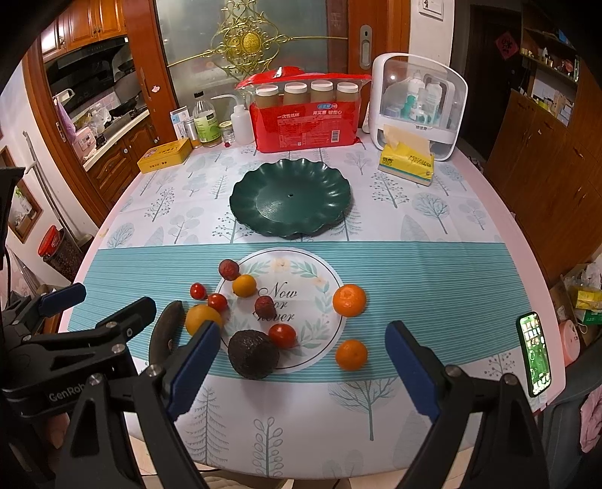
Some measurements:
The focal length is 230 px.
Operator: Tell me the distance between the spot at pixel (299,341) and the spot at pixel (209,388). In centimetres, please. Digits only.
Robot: 14.3
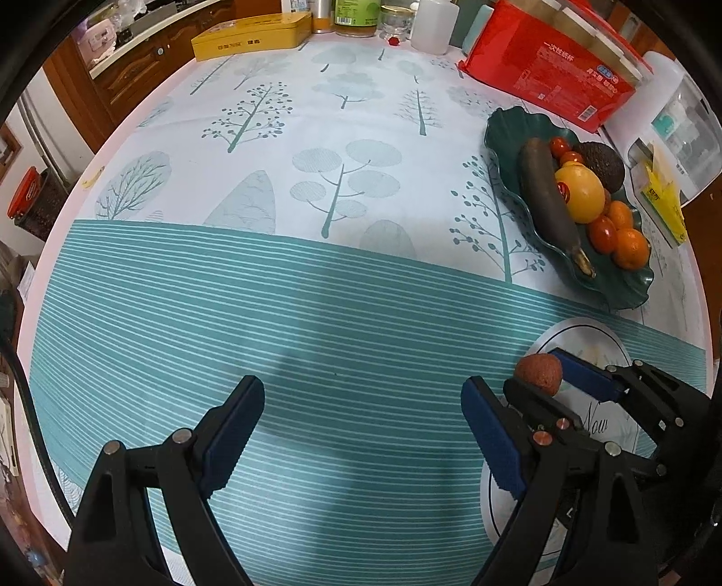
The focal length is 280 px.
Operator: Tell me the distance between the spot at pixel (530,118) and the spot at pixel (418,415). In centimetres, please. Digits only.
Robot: 32.7
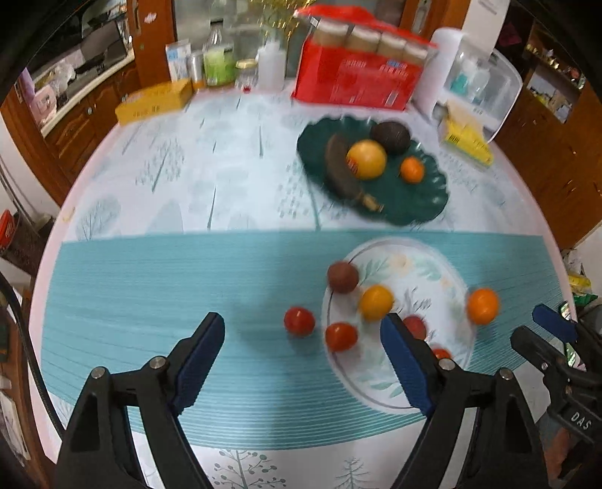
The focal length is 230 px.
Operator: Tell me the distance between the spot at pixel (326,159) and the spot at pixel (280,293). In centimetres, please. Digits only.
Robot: 17.7
